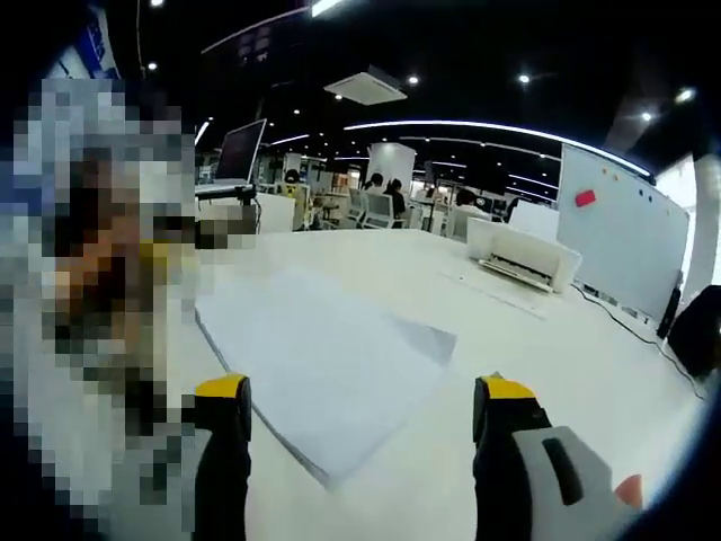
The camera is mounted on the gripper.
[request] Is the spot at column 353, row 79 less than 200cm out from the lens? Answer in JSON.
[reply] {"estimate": false}
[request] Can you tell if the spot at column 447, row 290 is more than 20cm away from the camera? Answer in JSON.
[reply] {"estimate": true}
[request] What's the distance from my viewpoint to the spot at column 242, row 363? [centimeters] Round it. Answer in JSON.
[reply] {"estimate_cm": 19}
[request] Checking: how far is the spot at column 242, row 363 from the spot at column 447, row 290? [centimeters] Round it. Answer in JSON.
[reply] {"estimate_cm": 40}
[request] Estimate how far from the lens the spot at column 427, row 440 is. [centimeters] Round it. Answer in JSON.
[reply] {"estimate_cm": 15}
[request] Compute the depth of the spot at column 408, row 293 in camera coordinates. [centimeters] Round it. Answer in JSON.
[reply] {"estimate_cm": 42}
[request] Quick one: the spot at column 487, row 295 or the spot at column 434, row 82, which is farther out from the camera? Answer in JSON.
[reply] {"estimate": "spot at column 434, row 82"}
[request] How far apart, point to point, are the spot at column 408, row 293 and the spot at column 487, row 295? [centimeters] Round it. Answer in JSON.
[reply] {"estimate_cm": 20}
